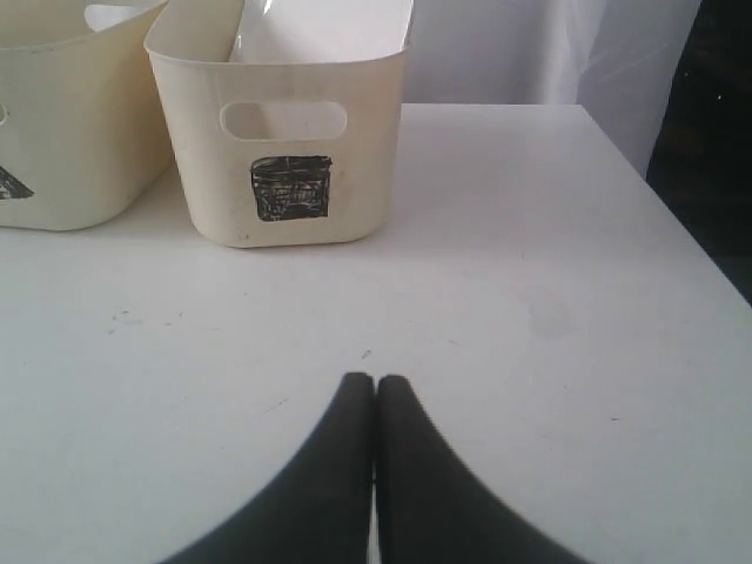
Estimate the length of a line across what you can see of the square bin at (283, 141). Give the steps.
True size: about 15.1 cm
Edge pixels: (167, 123), (398, 123)
Size in pixels = 398 - 167 = 231 px
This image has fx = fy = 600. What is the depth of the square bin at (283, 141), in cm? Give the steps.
Depth = focal length * true size / size in pixels = 600 * 15.1 / 231 = 39.2 cm
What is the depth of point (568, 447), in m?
0.300
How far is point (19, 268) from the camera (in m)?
0.424
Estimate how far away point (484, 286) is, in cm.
41.0
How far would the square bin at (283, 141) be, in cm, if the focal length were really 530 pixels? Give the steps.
Depth = focal length * true size / size in pixels = 530 * 15.1 / 231 = 34.6 cm
